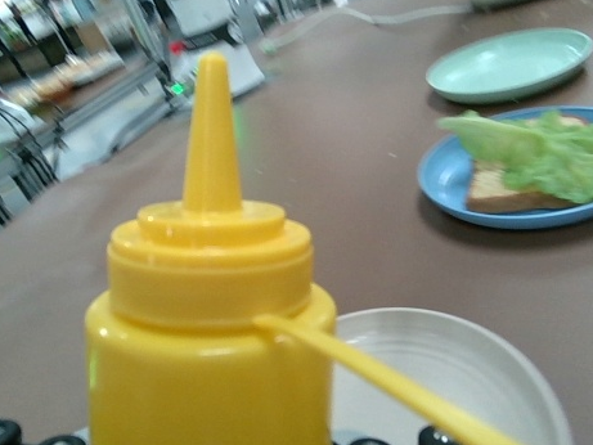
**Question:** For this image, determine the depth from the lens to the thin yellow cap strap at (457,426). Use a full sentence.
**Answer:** Seen from the camera, the thin yellow cap strap at (457,426) lies at a depth of 7.3 centimetres.

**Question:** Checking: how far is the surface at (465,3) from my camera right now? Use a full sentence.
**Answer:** The estimated depth of the surface at (465,3) from the camera is 107.5 centimetres.

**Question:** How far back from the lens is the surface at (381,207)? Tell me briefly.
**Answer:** The depth of the surface at (381,207) is 52.5 centimetres.

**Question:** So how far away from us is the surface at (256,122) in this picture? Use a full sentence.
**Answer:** The surface at (256,122) has a depth from the camera of 87.7 centimetres.

